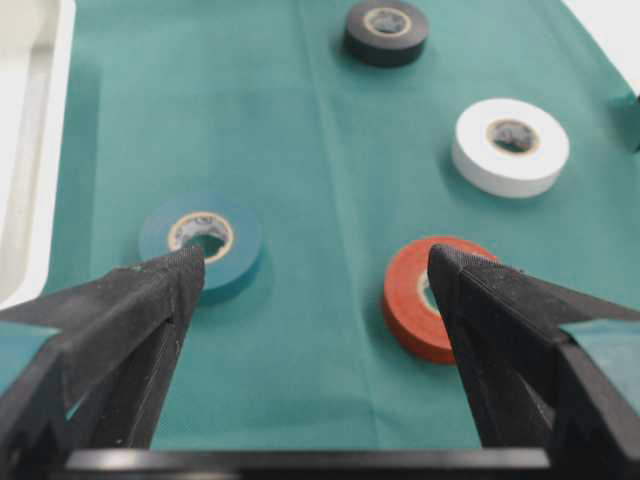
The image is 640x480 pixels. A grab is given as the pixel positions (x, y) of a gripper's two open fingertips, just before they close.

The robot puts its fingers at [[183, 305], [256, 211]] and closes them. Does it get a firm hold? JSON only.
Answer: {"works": true}

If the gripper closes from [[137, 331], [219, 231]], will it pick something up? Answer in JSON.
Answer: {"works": false, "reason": "finger_hits_object"}

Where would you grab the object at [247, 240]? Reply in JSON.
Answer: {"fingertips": [[126, 257], [275, 237]]}

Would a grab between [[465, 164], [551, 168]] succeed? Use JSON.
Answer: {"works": false, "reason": "too_narrow"}

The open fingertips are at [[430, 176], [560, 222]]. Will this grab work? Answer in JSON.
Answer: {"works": false, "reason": "slips"}

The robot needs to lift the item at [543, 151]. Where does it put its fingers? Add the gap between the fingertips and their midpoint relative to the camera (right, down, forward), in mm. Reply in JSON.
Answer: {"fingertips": [[446, 129], [569, 173]], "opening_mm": 90, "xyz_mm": [135, -55, 452]}

